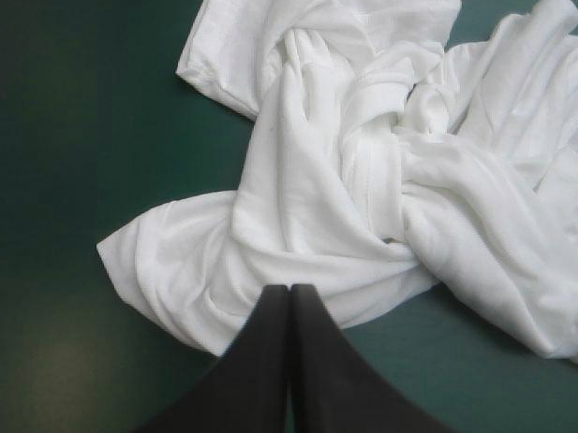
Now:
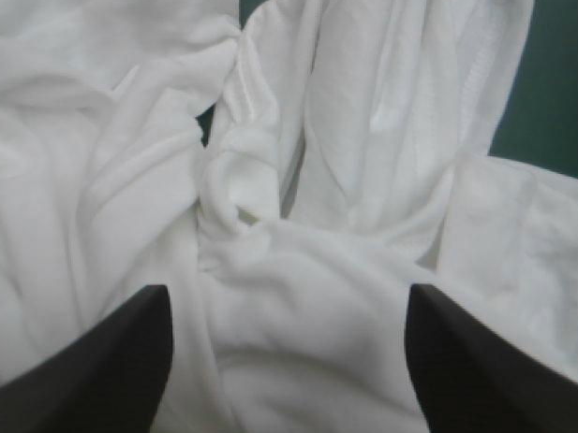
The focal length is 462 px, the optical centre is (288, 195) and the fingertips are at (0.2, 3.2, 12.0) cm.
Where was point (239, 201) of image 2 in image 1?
[430, 117]
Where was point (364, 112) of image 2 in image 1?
[512, 98]
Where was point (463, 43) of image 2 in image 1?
[569, 100]
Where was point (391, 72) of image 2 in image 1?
[527, 93]
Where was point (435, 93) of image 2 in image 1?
[548, 118]
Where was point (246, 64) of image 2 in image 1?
[446, 65]
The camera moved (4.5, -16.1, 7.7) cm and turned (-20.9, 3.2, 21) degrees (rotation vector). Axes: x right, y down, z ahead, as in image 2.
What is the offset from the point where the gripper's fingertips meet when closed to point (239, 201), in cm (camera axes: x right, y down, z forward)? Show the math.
Match in image 1: (430, 117)
Lens distortion: small
Without the rotation = (430, 117) rotated by (20.9, -3.2, -21) degrees = (347, -122)
Shift in y = -122 − 201 = -323 px
Pixels from centre = -122 − 195 = -317 px
Depth = (focal length × move down − pixels from centre × move ahead) ÷ shift = (462 × (-16.1) − (-317) × 7.7) ÷ (-323) = (-7438.2 − (-2440.9)) ÷ (-323) = -4997.3 ÷ (-323) = 15.5 cm
Right of the camera = (x − centre x) × depth ÷ focal length = (239 − 288) × 15.5 ÷ 462 = -1.6 cm
Down from the camera = (y − centre y) × depth ÷ focal length = (201 − 195) × 15.5 ÷ 462 = 0.2 cm
Offset = (right, down, depth) − fingertips = (-1.6, 0.2, 15.5) − (0.2, 3.2, 12.0) = (-1.8, -3.0, 3.5) cm
Between the fingers? no
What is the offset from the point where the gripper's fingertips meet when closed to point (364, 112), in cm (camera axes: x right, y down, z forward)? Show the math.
Match in image 1: (512, 98)
Lens distortion: small
Without the rotation = (512, 98) rotated by (20.9, -3.2, -21) degrees = (430, -182)
Shift in y = -182 − 112 = -294 px
Pixels from centre = -182 − 195 = -377 px
Depth = (focal length × move down − pixels from centre × move ahead) ÷ shift = (462 × (-16.1) − (-377) × 7.7) ÷ (-294) = (-7438.2 − (-2902.9)) ÷ (-294) = -4535.3 ÷ (-294) = 15.4 cm
Right of the camera = (x − centre x) × depth ÷ focal length = (364 − 288) × 15.4 ÷ 462 = 2.5 cm
Down from the camera = (y − centre y) × depth ÷ focal length = (112 − 195) × 15.4 ÷ 462 = -2.8 cm
Offset = (right, down, depth) − fingertips = (2.5, -2.8, 15.4) − (0.2, 3.2, 12.0) = (2.3, -6.0, 3.4) cm
Between the fingers? no
